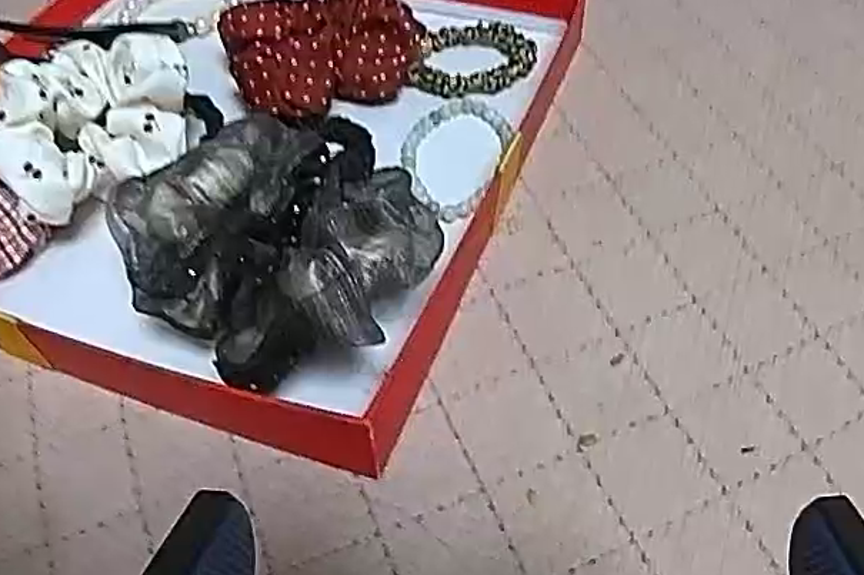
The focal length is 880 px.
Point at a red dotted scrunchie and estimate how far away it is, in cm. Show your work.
Pixel: (323, 44)
Endpoints: (231, 70), (425, 28)
Span in pixels = √((425 − 231)² + (70 − 28)²) = 198 px
Actual span ≈ 8.3 cm
Distance = focal length × actual span / span in pixels = 880 × 8.3 / 198 = 36.9 cm
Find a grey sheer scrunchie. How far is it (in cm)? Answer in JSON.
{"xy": [266, 244], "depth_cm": 25.5}
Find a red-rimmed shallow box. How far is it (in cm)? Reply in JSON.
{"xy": [394, 415], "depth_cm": 25.0}
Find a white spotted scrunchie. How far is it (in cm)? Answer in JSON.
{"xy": [87, 130], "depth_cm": 30.3}
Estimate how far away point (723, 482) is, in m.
0.25
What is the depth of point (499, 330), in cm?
29.2
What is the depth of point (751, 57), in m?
0.41
